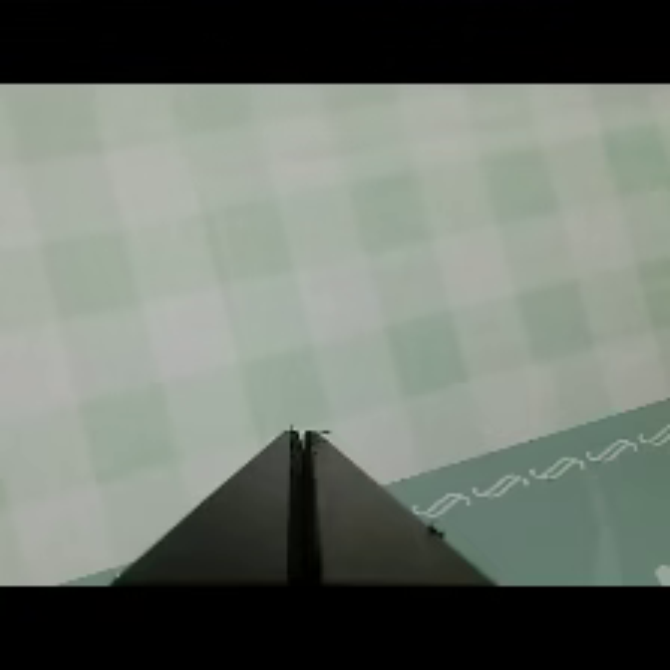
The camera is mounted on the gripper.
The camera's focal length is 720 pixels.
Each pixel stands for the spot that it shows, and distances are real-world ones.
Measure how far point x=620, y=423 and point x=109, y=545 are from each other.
11.0 inches

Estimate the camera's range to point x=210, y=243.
14.1 inches

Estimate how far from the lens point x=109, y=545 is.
13.2 inches

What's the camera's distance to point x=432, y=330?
15.0 inches

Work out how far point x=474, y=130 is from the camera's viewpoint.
15.6 inches

